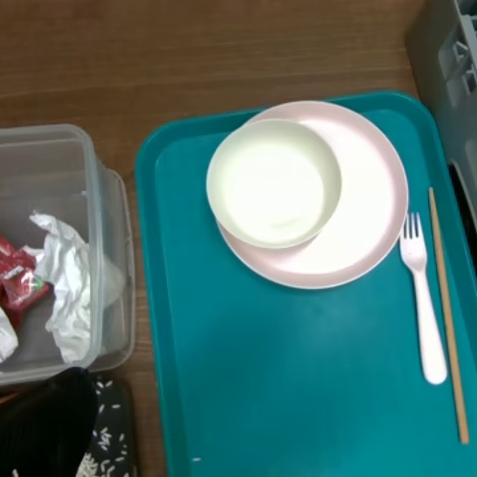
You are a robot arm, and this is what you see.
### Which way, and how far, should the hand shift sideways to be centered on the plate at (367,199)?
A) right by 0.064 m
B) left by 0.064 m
A

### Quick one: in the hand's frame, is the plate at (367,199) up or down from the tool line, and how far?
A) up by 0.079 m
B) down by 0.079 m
B

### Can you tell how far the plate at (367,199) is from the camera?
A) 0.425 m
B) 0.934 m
A

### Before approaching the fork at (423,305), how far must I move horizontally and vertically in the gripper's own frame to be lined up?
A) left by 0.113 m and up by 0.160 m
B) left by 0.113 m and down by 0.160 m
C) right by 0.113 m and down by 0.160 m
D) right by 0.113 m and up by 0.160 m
C

